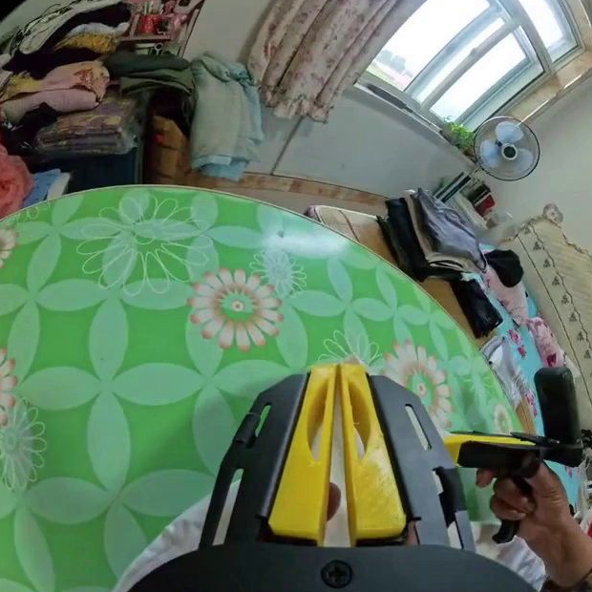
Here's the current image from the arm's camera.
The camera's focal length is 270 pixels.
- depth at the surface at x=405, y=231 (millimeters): 798
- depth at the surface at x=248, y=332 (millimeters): 195
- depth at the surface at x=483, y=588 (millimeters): 22
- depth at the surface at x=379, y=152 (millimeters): 1463
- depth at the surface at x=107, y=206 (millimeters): 211
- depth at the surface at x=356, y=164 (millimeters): 1518
